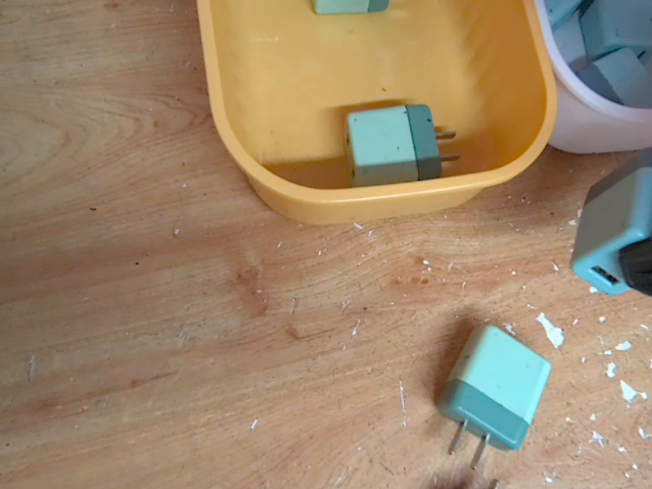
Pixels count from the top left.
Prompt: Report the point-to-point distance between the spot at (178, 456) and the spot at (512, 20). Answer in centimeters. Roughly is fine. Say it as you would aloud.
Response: twenty-six centimetres

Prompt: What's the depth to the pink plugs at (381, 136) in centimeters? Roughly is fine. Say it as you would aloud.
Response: no pink plugs in view

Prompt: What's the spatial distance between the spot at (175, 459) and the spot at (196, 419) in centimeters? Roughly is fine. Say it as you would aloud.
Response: two centimetres

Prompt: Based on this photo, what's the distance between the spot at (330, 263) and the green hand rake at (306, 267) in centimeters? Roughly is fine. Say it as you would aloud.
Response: not in the image

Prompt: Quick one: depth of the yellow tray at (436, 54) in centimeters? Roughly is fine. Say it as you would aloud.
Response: thirty-two centimetres

